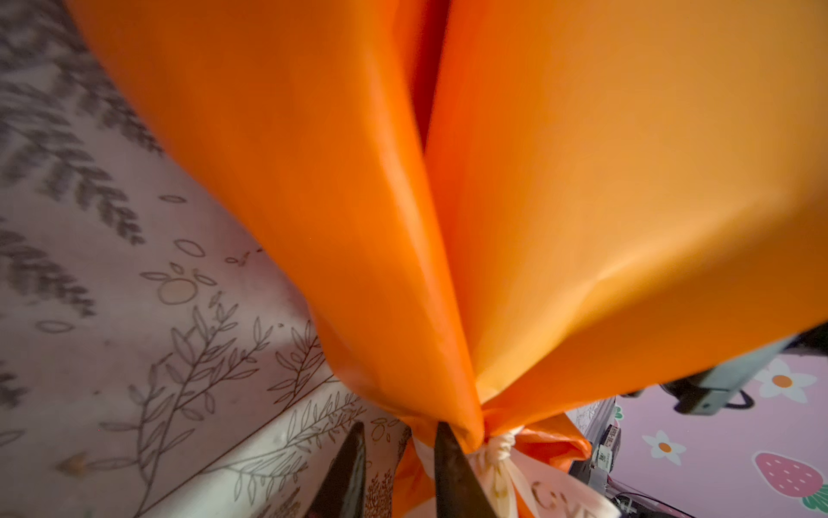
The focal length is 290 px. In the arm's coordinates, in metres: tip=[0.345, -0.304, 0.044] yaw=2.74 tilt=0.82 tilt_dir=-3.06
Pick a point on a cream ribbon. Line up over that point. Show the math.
Cream ribbon: at (501, 479)
Going straight down, the gripper lands at: (342, 397)
Error right in the picture ~ 0.026 m
Error up in the picture ~ -0.014 m
Picture right, in the arm's axes = (cos(yaw), sin(yaw)) = (cos(2.74), sin(2.74)) = (-0.920, 0.391)
Picture up, in the arm's axes = (-sin(yaw), cos(yaw)) = (-0.391, -0.920)
Move = error right * picture right + error up * picture up = 0.026 * (-0.920, 0.391) + (-0.014) * (-0.391, -0.920) = (-0.018, 0.023) m
Goal = tip + move = (0.345, -0.304) + (-0.018, 0.023) = (0.327, -0.281) m
Distance to move = sqrt((-0.018)**2 + 0.023**2) = 0.029 m
Lined up already (within 0.02 m)? 0.029 >= 0.02, so no
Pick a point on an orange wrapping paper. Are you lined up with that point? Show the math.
Orange wrapping paper: at (622, 160)
Going straight down, the gripper lands at: (342, 397)
Error right in the picture ~ 0.001 m
Error up in the picture ~ 0.073 m
Picture right, in the arm's axes = (cos(yaw), sin(yaw)) = (cos(2.74), sin(2.74)) = (-0.920, 0.391)
Picture up, in the arm's axes = (-sin(yaw), cos(yaw)) = (-0.391, -0.920)
Move = error right * picture right + error up * picture up = 0.001 * (-0.920, 0.391) + 0.073 * (-0.391, -0.920) = (-0.029, -0.067) m
Goal = tip + move = (0.345, -0.304) + (-0.029, -0.067) = (0.316, -0.371) m
Distance to move = sqrt((-0.029)**2 + (-0.067)**2) = 0.073 m
Lined up (within 0.02 m)? 0.073 >= 0.02, so no
